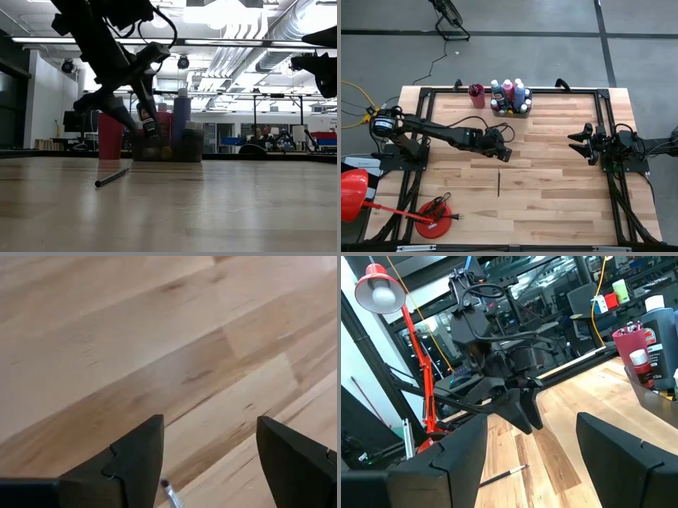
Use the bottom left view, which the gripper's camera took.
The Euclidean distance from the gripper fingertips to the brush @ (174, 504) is 9.6 cm.
